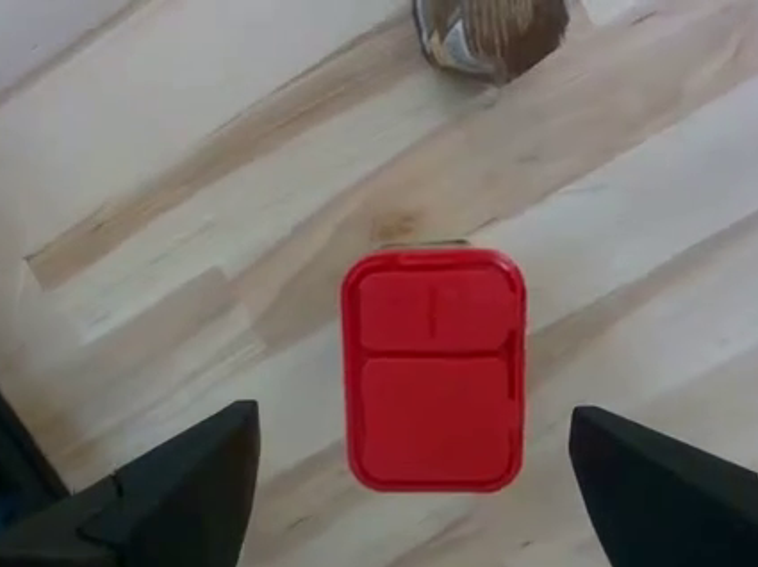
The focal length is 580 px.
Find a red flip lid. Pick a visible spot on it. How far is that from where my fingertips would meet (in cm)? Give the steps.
Where the fingertips would meet: at (417, 428), depth ~ 11.0 cm
Red flip lid: at (432, 296), depth ~ 15.3 cm
Forward = object depth - fingertip depth = 15.3 - 11.0 = 4.3 cm
Right of the fingertips ~ 0.8 cm
Down from the fingertips ~ -2.7 cm
Distance = sqrt(forward**2 + right**2 + down**2) = sqrt(4.3**2 + 0.8**2 + (-2.7)**2) = 5.1 cm
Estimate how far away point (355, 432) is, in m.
0.159
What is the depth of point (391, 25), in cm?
21.2
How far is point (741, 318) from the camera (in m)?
0.234
